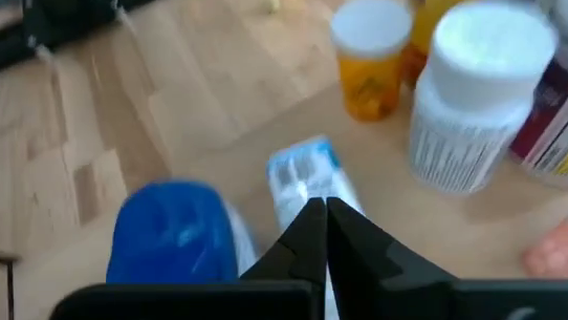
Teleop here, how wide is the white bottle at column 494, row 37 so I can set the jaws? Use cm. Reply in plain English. Edge to edge, the white bottle at column 494, row 37 spans 4.7 cm.
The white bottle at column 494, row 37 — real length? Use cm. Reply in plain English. The actual length of the white bottle at column 494, row 37 is close to 9.6 cm.
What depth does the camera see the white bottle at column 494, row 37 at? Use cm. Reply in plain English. In camera coordinates, the white bottle at column 494, row 37 has a depth of 13.0 cm.
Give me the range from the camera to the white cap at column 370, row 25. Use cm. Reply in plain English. The white cap at column 370, row 25 appears at a camera distance of 18.6 cm.
